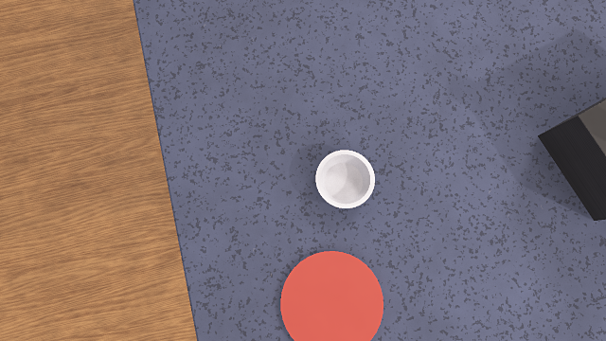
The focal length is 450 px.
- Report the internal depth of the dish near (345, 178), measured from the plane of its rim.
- 16mm
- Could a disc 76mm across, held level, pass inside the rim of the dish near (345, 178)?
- No
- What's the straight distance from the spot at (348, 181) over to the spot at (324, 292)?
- 115mm
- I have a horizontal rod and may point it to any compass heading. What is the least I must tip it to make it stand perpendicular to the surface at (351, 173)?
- 90°
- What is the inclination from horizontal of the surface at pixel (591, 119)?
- 0°
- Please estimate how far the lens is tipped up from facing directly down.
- 11°
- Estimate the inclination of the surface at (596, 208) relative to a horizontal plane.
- 90°
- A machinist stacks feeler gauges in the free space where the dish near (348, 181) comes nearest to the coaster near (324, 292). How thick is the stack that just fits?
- 45mm
